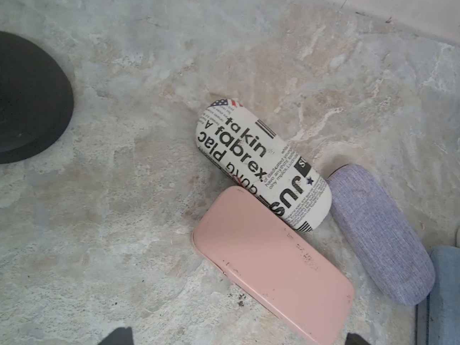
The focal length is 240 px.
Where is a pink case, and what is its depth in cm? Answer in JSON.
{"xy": [243, 238], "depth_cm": 21.4}
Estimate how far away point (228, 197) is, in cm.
21.9
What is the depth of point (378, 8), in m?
0.376
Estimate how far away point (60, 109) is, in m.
0.211
